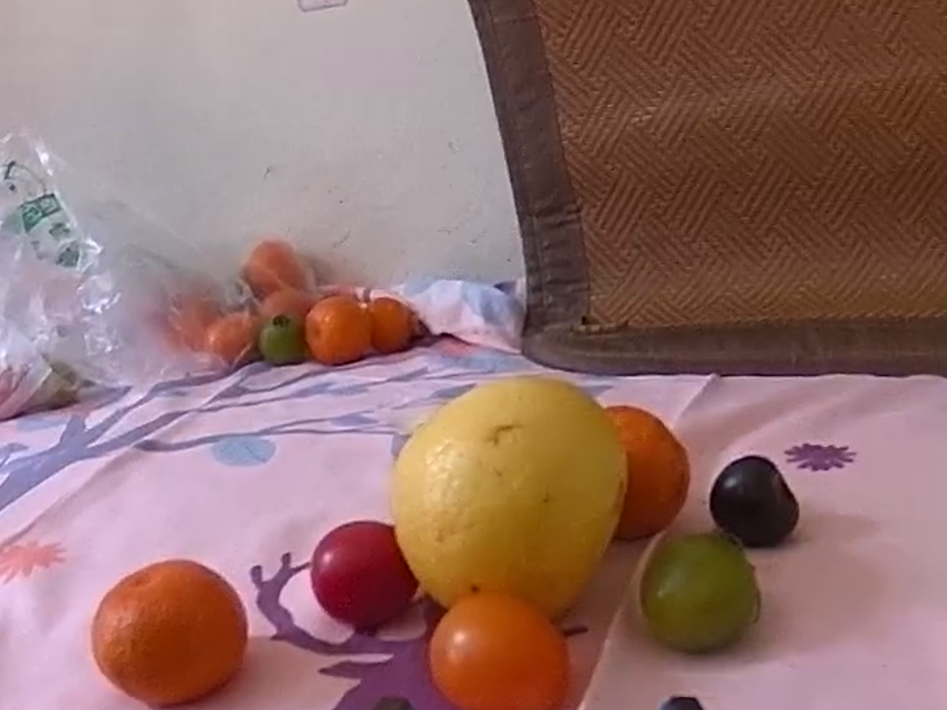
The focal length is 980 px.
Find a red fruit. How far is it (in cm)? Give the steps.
Position in the image: (363, 573)
Edges: (337, 526), (383, 627)
Size in the image = √((383 − 337)² + (627 − 526)²) = 111 px
Actual size ≈ 3.0 cm
Depth = focal length × actual size / size in the image = 980 × 3.0 / 111 = 26.5 cm
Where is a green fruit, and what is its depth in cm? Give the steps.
Position in the image: (697, 590)
Edges: (637, 592), (760, 592)
Size in the image = 760 − 637 = 123 px
Actual size ≈ 3.0 cm
Depth = focal length × actual size / size in the image = 980 × 3.0 / 123 = 23.9 cm
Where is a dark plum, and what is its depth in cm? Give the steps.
Position in the image: (755, 502)
Edges: (720, 471), (788, 538)
Size in the image = √((788 − 720)² + (538 − 471)²) = 95 px
Actual size ≈ 2.8 cm
Depth = focal length × actual size / size in the image = 980 × 2.8 / 95 = 28.9 cm
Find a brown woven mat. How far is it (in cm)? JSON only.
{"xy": [842, 41], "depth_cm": 44.4}
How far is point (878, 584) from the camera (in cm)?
25.2
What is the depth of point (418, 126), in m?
0.55
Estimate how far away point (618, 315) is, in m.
0.53
